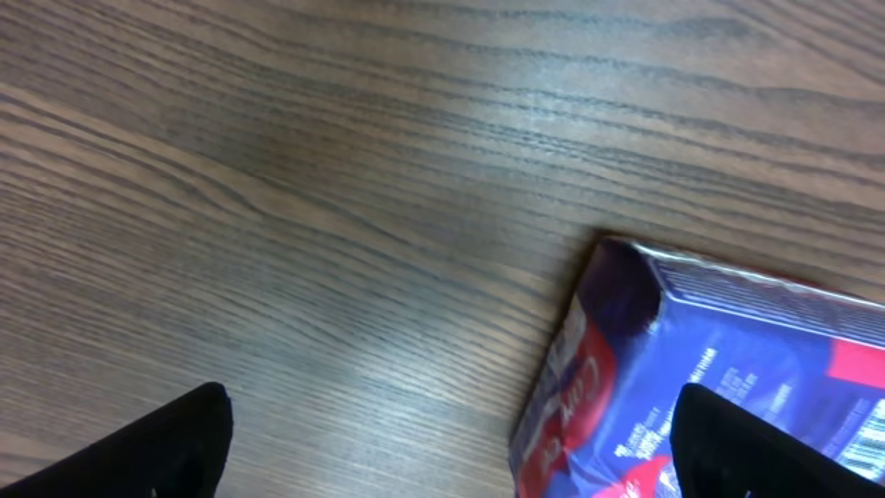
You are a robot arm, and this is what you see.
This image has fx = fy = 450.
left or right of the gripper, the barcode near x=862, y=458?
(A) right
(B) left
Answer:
(A)
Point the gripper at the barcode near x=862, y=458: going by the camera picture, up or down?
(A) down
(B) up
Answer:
(A)
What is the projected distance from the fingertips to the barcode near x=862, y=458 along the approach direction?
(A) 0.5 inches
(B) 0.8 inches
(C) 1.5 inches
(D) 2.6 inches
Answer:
(C)
